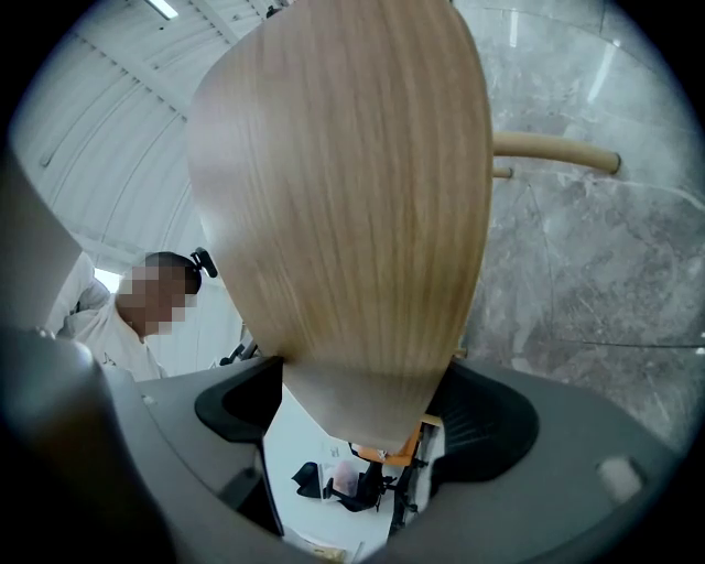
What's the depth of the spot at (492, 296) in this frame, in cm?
Looks like 58.4 cm.
